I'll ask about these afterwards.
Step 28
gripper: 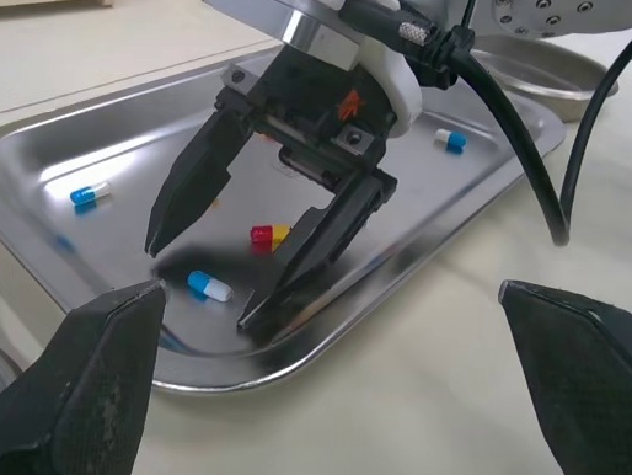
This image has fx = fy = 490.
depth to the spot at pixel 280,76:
188 millimetres
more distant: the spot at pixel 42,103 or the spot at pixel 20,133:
The spot at pixel 42,103
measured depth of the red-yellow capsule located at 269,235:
231 millimetres
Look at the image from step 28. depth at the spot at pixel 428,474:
149 millimetres
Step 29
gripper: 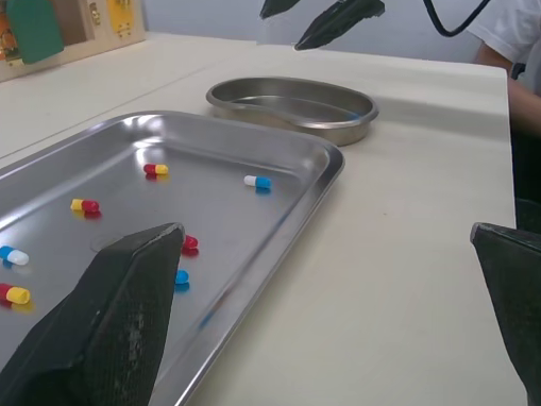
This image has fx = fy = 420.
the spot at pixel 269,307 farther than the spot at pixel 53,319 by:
148 millimetres
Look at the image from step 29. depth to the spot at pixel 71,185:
322 millimetres
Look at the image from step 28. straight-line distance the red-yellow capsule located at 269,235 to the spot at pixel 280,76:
75 millimetres
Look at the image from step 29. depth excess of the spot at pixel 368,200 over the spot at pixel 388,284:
71 millimetres
